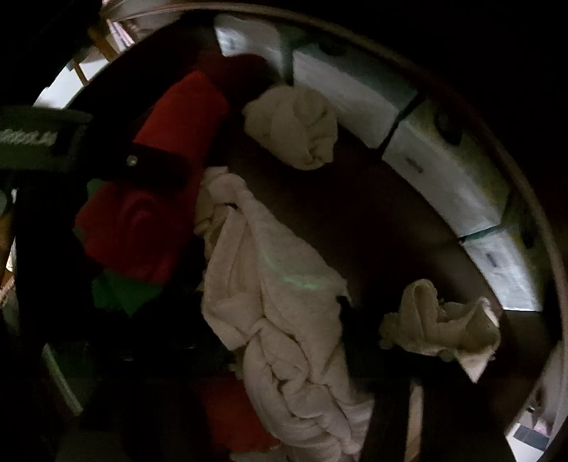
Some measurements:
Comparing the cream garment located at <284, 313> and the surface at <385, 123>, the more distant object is the surface at <385, 123>.
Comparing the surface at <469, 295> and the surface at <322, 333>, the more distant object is the surface at <469, 295>.
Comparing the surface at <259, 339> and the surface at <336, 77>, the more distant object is the surface at <336, 77>.
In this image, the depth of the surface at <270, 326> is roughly 8.4 centimetres.
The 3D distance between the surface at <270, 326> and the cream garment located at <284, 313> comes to 0.9 centimetres.
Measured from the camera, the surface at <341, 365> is 7.6 centimetres away.
